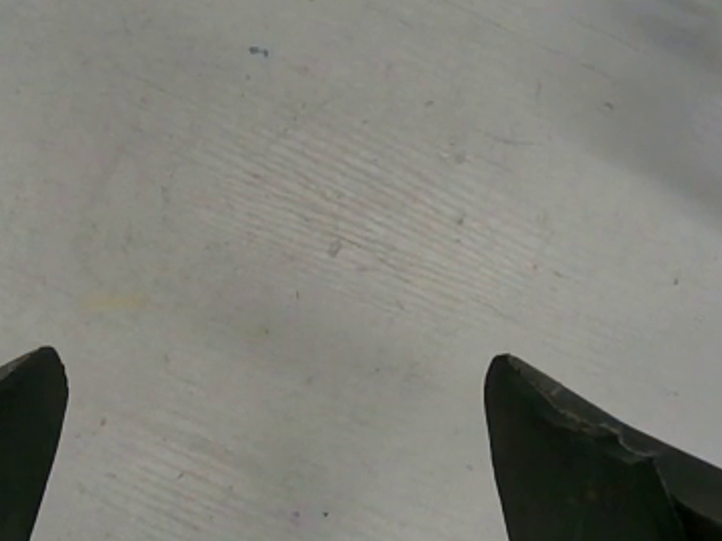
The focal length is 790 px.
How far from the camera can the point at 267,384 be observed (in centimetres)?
28.9

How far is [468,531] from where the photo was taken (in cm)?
29.2

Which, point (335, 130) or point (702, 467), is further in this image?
point (335, 130)

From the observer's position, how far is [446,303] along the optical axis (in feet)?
0.96

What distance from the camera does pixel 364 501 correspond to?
11.44 inches

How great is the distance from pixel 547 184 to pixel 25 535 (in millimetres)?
223

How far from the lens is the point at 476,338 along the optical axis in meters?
0.29

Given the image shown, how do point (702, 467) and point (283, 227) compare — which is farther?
point (283, 227)

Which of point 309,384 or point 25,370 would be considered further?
point 309,384

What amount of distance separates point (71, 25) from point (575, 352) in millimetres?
221

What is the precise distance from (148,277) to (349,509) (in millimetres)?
113

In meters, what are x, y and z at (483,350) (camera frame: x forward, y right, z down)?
(0.293, 0.044, 0.029)

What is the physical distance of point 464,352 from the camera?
0.29m

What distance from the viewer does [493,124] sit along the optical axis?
0.29 metres

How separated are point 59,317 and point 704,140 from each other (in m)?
0.25

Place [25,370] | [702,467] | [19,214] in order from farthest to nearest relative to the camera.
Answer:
[19,214] → [25,370] → [702,467]

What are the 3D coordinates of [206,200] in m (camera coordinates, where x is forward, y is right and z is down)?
(0.288, -0.057, -0.026)

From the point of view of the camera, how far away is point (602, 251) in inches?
11.62

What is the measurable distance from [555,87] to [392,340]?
110 mm

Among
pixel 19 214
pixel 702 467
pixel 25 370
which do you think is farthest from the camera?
pixel 19 214

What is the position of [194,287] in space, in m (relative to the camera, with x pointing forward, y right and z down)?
(0.288, -0.061, 0.006)

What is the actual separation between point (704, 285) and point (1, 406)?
0.839ft

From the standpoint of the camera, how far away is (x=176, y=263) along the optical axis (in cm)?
28.7
